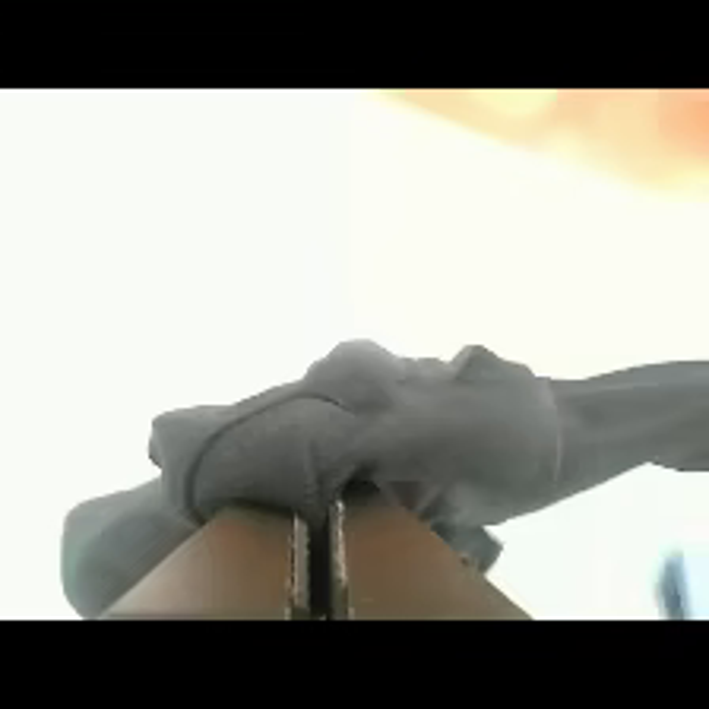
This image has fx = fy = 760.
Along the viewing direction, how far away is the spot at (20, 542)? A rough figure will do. 458 millimeters
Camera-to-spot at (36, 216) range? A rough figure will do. 518 millimeters
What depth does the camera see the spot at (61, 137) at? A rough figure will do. 536 millimeters
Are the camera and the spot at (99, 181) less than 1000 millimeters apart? yes
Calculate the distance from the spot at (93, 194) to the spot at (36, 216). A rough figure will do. 53 millimeters
